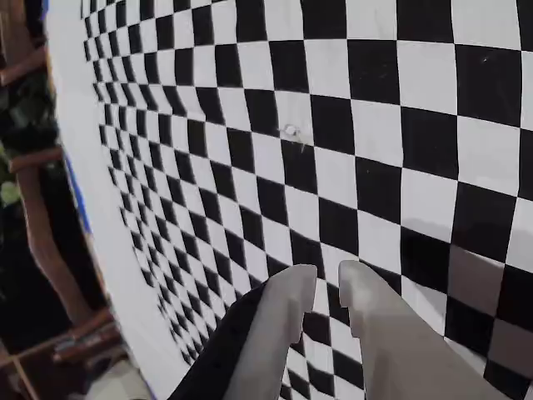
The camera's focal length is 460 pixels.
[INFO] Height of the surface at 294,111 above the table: 0.00 m
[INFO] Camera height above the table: 0.11 m
